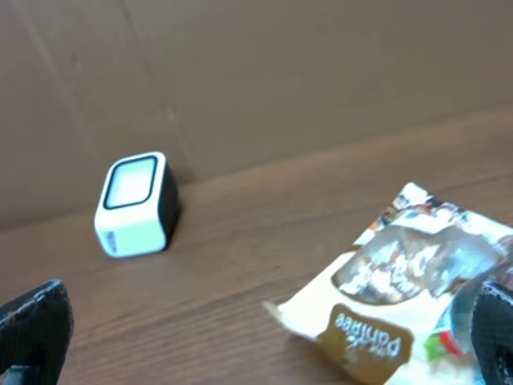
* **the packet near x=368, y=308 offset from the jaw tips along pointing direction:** 18 cm.
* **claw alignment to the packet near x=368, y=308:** Right 8 cm; down 18 cm.
